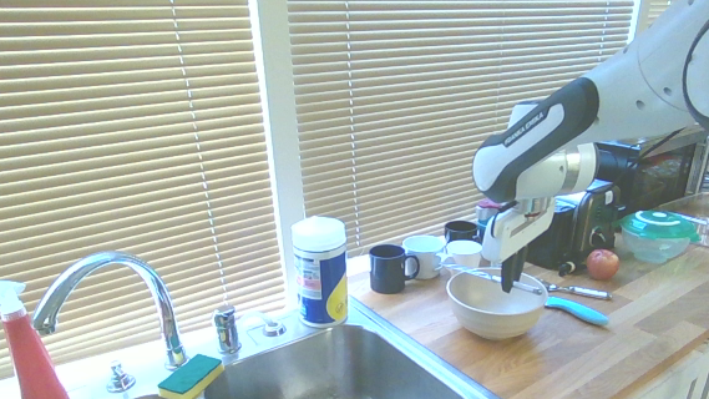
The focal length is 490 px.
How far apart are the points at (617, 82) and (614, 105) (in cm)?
2.2
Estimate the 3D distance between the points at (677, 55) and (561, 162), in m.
0.26
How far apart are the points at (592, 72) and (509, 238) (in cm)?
33.7
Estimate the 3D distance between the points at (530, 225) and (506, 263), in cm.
8.1
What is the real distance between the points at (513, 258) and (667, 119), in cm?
41.7
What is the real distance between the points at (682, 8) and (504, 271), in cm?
54.3
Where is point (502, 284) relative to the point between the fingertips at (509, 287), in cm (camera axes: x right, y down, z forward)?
-1.4, -0.5, -0.6
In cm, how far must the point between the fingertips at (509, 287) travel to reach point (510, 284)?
2.1
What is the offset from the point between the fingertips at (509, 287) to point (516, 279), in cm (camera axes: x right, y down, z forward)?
1.0, -1.5, -1.3
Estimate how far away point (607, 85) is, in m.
0.52
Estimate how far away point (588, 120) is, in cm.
53.9
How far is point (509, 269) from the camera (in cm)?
90.9
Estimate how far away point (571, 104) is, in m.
0.55
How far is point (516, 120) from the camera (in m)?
0.78
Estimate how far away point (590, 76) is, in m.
0.54
